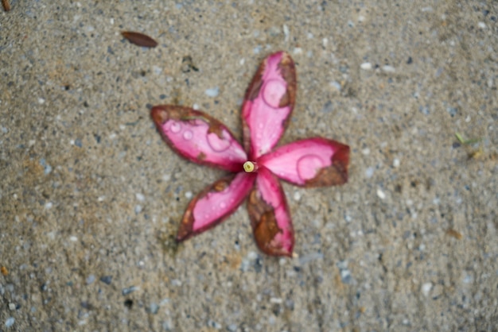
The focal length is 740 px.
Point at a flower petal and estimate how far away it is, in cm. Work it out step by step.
Location: (268, 104)
Endpoints: (253, 159), (282, 52)
Size in pixels = √((282 - 253)² + (159 - 52)²) = 111 px
Real size ≈ 3.9 cm
Distance from the camera = focal length × real size / size in pixels = 740 × 3.9 / 111 = 26.0 cm
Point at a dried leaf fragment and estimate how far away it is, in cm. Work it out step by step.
Location: (139, 39)
Endpoints: (121, 32), (157, 45)
Size in pixels = √((157 - 121)² + (45 - 32)²) = 38 px
Real size ≈ 1.4 cm
Distance from the camera = focal length × real size / size in pixels = 740 × 1.4 / 38 = 27.3 cm
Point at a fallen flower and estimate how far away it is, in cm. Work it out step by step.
Location: (253, 158)
Endpoints: (258, 245), (264, 59)
Size in pixels = √((264 - 258)² + (245 - 59)²) = 186 px
Real size ≈ 6.3 cm
Distance from the camera = focal length × real size / size in pixels = 740 × 6.3 / 186 = 25.1 cm
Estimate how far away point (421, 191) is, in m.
0.258
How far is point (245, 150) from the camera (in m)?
0.254
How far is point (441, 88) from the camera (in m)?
0.271
